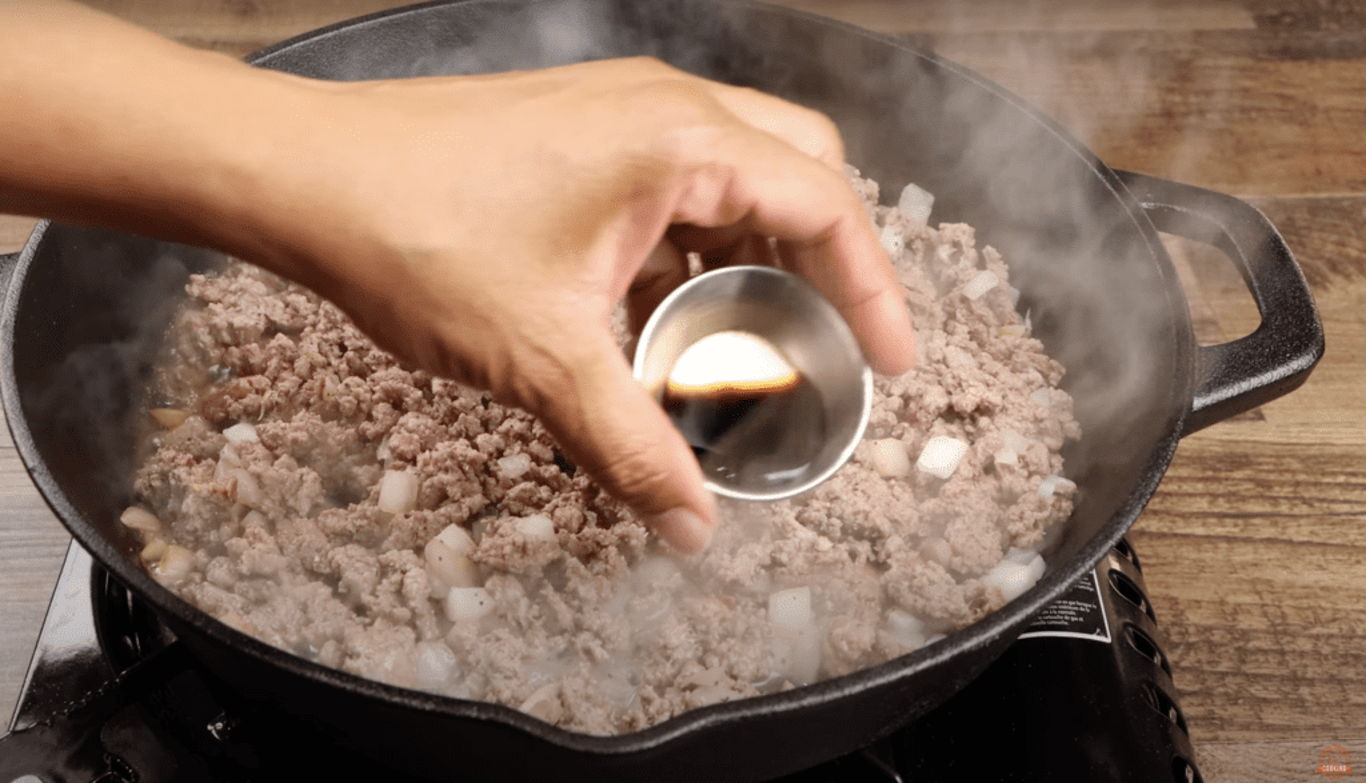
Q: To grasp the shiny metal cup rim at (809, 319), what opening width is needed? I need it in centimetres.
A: My estimate is 5.5cm.
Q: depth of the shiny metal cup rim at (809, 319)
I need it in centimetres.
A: Its depth is about 33.0cm.
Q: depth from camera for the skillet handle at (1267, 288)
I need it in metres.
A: It's 0.337m away.
